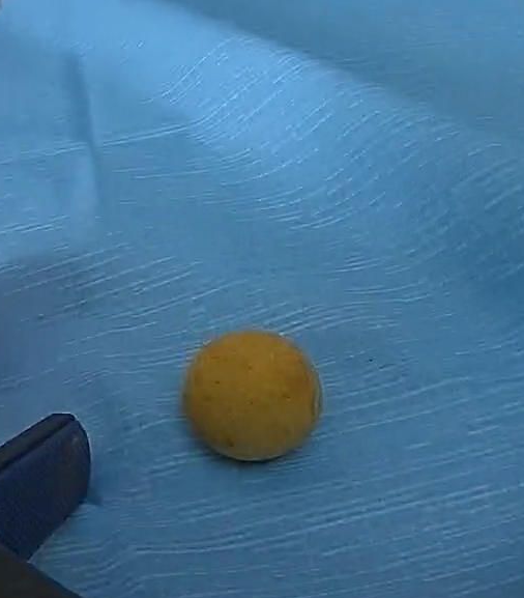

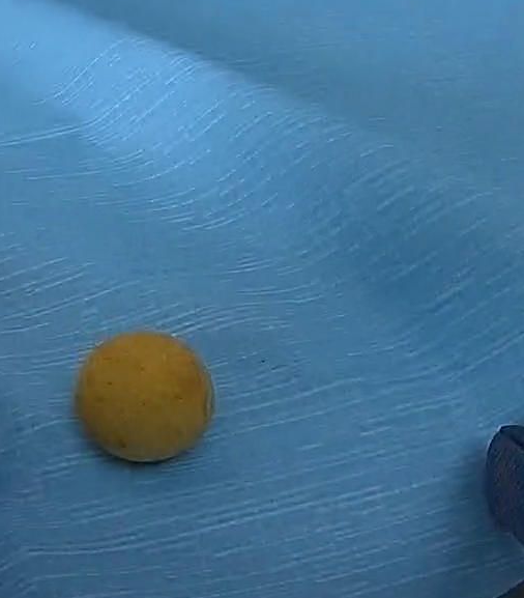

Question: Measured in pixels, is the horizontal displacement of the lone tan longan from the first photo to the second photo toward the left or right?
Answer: left

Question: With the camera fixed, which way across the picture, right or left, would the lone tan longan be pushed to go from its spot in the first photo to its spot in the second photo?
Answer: left

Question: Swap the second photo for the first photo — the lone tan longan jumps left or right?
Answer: right

